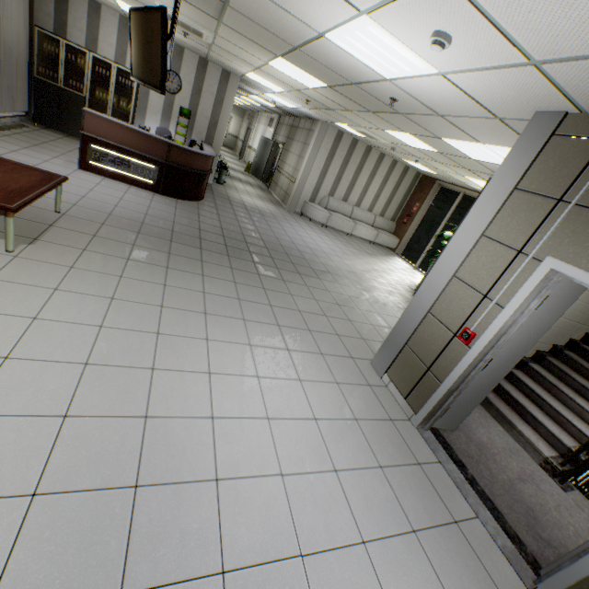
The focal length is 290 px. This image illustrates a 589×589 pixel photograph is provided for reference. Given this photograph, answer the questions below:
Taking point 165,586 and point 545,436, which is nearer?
point 165,586

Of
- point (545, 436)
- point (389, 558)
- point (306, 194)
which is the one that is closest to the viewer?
point (389, 558)

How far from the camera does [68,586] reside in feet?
4.53

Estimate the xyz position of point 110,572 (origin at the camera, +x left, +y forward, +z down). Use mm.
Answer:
(916, 1470, 1389)

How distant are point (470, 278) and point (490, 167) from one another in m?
4.21

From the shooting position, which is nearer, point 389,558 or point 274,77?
point 389,558

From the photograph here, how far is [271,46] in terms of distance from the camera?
4.54 metres

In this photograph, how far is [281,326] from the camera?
4082mm

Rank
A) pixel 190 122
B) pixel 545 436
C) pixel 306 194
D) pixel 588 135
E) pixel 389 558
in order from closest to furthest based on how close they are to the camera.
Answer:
pixel 389 558 < pixel 588 135 < pixel 545 436 < pixel 190 122 < pixel 306 194

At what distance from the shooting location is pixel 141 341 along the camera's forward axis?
9.32 ft

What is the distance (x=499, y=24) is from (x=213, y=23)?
15.1 feet

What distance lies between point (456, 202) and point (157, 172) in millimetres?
9955

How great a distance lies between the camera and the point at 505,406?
14.0ft

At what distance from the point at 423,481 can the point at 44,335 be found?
11.8 feet

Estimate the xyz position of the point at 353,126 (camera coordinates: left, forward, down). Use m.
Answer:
(-1.66, 8.25, -4.71)

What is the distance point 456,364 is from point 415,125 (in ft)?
14.5

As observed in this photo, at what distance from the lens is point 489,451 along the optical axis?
138 inches

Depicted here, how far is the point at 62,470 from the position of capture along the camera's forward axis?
1.75 m

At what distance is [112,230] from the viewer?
4543 millimetres

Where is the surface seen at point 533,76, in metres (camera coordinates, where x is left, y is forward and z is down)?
(-1.88, 2.31, -1.71)

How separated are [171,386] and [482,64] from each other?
12.4 feet

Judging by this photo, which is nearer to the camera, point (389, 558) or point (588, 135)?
point (389, 558)

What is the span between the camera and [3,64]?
20.7 feet
